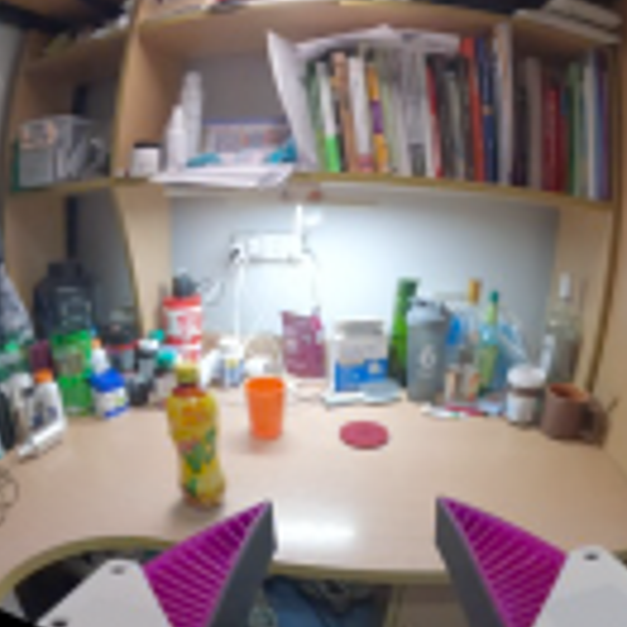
Query: Is it the case that pixel (x=31, y=552) is closer to the camera than pixel (x=528, y=567)?
(A) Yes
(B) No
Result: B
Query: Is it the case that pixel (x=380, y=174) is closer to the camera than pixel (x=227, y=366)?
(A) No
(B) Yes
Result: B
Query: Is it the case that pixel (x=370, y=265) is closer to the camera than pixel (x=236, y=591)?
(A) No
(B) Yes
Result: A
